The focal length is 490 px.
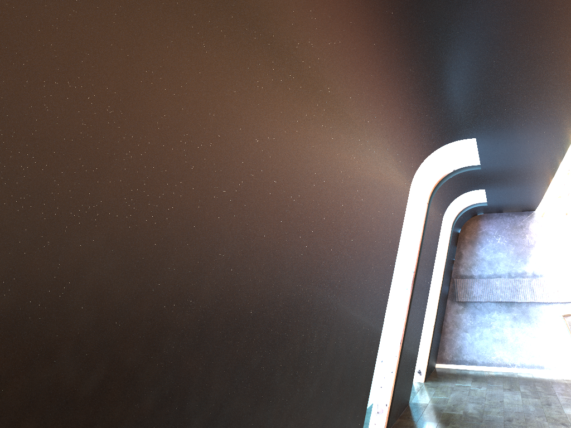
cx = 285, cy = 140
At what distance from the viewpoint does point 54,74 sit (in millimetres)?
1068

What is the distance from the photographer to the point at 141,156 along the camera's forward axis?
1.35 m

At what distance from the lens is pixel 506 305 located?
977cm

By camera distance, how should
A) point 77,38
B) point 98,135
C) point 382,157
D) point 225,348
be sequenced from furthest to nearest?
point 382,157, point 225,348, point 98,135, point 77,38

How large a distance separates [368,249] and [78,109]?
2.94 metres

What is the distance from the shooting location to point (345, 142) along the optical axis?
2.87 metres

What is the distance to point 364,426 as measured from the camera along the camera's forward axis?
599cm

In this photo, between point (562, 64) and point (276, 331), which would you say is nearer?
point (276, 331)

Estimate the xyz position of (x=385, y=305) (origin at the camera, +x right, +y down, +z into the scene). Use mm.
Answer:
(926, 1536, 4550)

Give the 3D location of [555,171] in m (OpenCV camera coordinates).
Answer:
(3.41, 0.39, 6.18)

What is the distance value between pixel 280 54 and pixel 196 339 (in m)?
1.13

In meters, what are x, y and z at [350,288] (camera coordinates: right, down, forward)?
(0.45, 1.04, 3.42)

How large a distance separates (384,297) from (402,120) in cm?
177

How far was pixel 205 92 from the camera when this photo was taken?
1571 millimetres

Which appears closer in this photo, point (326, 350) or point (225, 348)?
point (225, 348)

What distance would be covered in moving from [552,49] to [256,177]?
6.88 feet

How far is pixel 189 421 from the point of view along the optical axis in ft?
5.81

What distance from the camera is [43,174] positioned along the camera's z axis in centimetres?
108

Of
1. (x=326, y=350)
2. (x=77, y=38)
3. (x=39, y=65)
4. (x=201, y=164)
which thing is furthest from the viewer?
(x=326, y=350)

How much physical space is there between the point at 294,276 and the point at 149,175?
129 centimetres

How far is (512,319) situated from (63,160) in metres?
10.5

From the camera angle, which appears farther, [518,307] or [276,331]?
[518,307]

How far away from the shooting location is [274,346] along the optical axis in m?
2.36
